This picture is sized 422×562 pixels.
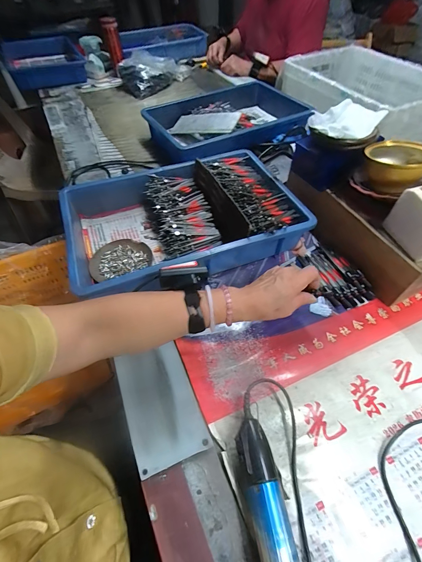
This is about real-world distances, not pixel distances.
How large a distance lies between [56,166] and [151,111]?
0.58m

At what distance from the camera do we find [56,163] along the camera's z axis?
3.799 feet

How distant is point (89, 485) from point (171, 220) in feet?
1.38

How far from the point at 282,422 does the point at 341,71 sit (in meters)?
1.35

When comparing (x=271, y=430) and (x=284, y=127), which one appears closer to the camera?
(x=271, y=430)

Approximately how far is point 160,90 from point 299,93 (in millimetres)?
533

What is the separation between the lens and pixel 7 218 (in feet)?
5.33

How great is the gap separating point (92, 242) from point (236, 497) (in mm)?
498

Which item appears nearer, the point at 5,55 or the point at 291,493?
the point at 291,493

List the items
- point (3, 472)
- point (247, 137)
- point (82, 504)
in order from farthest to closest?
1. point (247, 137)
2. point (82, 504)
3. point (3, 472)

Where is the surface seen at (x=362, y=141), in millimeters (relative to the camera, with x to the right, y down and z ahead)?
(255, -235, 462)

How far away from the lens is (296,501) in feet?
1.05

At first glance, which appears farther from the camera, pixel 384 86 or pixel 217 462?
pixel 384 86

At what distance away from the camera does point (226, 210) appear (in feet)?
1.84

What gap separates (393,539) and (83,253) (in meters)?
0.60

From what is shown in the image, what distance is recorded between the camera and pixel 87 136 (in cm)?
86.8

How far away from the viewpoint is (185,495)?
32.6cm

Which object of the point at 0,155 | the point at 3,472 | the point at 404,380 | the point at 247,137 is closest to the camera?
the point at 3,472

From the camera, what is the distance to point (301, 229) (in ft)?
1.62

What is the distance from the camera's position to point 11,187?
116.1 centimetres

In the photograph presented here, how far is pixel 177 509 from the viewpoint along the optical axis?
317mm

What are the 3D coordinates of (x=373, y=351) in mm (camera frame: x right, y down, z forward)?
(256, 110, 431)

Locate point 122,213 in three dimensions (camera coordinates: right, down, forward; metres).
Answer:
(-0.203, -0.155, 0.629)
